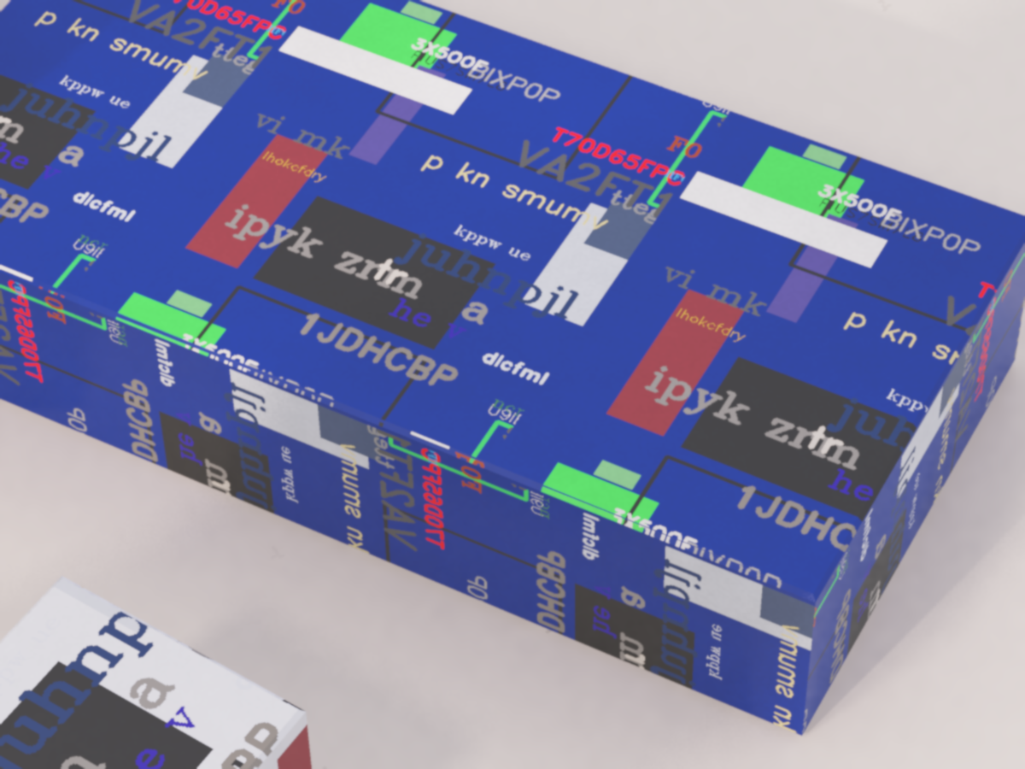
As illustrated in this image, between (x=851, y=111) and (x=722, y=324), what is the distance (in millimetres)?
100

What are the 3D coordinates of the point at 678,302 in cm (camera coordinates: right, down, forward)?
(2.8, -1.4, 53.3)

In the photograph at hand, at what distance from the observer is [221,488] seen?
55.4cm

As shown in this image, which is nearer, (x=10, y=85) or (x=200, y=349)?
(x=200, y=349)

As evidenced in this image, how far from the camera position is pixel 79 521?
0.552 metres

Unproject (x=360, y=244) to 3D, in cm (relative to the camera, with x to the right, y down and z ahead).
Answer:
(-2.6, -2.4, 54.2)

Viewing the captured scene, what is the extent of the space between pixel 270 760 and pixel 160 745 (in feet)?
0.054

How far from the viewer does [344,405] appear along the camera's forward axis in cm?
51.9

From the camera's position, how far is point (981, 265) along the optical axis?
1.762 ft

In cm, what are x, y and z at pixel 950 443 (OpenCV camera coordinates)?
(7.5, 1.0, 54.5)

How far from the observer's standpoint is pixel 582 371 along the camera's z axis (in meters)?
0.523

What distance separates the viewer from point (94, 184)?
0.552m

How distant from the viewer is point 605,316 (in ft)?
1.741

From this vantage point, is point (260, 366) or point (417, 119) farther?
point (417, 119)

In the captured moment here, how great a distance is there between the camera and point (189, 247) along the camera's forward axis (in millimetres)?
542

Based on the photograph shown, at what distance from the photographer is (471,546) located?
52.8 centimetres

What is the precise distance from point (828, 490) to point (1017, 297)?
68mm

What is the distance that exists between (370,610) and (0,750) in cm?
8.5

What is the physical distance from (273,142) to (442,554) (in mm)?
80

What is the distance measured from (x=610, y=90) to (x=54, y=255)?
0.336 feet
